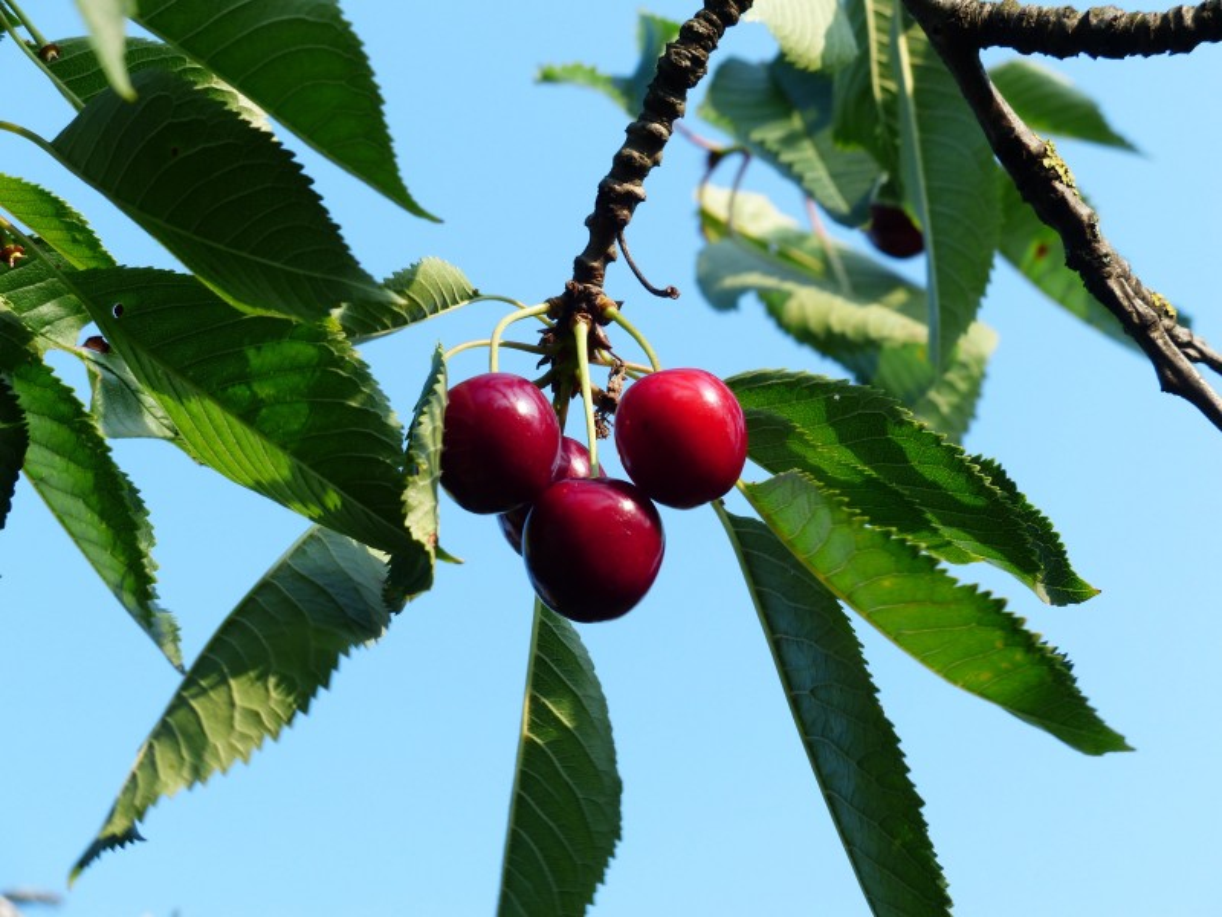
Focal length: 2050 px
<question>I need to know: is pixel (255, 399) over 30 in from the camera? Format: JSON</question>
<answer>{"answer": false}</answer>
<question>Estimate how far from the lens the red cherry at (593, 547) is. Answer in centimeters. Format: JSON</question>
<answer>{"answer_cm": 30.8}</answer>
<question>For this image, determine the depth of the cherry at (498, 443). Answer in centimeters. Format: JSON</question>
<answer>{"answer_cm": 30.4}</answer>
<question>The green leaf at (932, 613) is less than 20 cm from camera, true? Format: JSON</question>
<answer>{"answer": false}</answer>
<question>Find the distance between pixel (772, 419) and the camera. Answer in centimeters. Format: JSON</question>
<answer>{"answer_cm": 33.0}</answer>
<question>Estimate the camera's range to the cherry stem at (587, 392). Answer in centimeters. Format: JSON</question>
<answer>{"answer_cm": 32.3}</answer>
